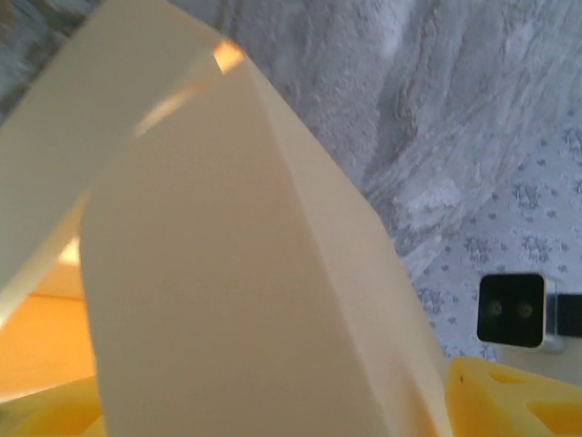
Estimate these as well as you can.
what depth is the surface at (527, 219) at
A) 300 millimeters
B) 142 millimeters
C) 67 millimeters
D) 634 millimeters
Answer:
D) 634 millimeters
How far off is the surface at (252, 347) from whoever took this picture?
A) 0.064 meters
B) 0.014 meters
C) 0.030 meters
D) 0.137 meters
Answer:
A) 0.064 meters
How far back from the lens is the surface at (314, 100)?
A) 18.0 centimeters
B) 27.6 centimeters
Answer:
A) 18.0 centimeters
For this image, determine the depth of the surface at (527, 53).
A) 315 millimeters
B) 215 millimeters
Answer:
A) 315 millimeters
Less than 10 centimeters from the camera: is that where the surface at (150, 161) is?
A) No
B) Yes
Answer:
B) Yes
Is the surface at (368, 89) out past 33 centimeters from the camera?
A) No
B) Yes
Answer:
A) No
